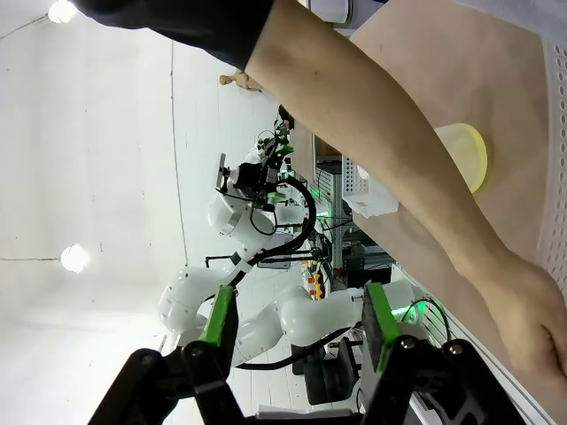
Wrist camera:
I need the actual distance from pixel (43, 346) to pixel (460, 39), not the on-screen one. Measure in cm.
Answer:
432.0
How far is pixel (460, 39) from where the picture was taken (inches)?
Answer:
14.8
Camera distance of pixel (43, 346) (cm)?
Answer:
279.5
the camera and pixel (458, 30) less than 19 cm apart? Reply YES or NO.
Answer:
NO
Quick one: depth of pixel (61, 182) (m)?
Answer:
3.414
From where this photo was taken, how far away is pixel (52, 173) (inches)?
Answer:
131.8
